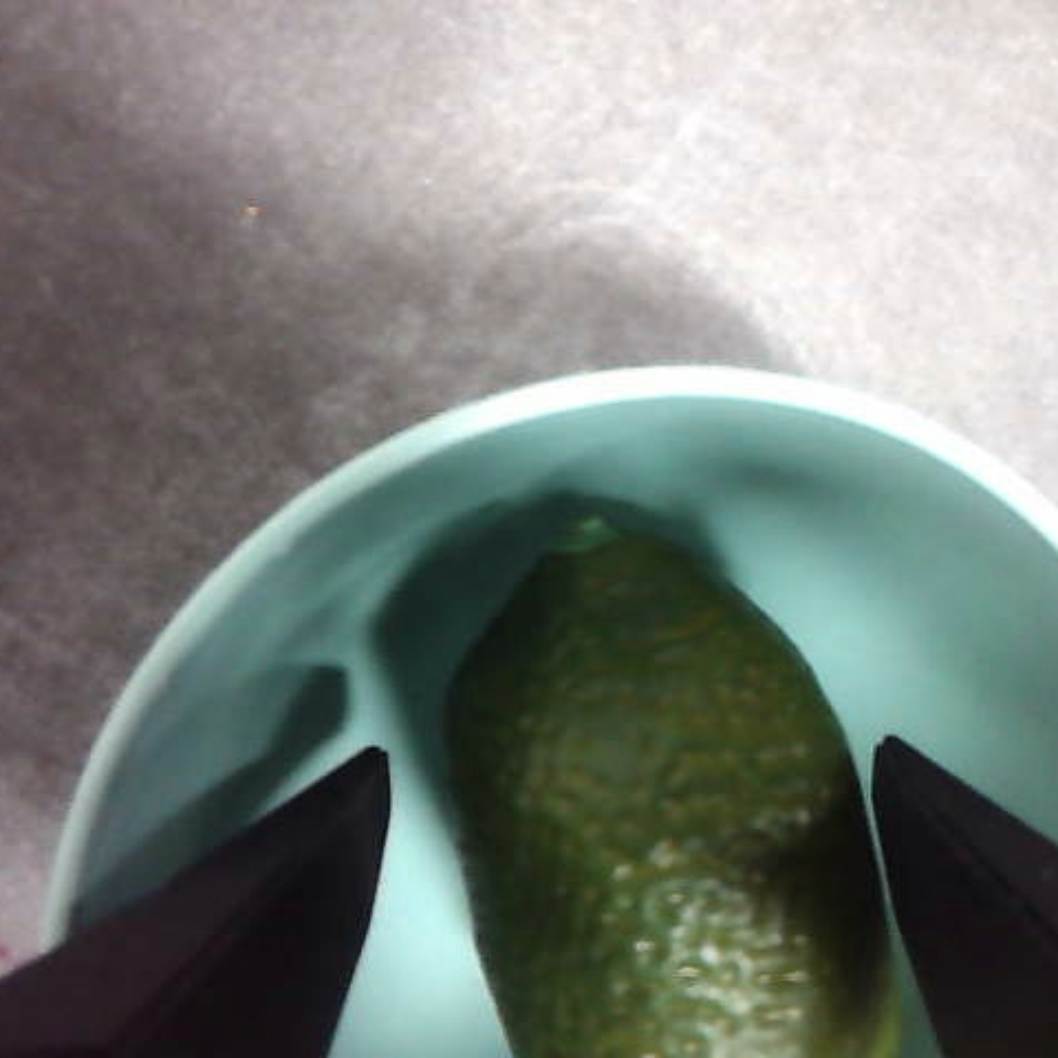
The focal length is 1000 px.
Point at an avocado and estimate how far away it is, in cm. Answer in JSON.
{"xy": [666, 832], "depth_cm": 9.8}
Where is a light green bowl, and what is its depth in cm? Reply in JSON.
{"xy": [959, 622], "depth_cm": 13.1}
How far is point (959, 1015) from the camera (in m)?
0.098
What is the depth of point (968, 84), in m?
0.161
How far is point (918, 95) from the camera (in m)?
0.160
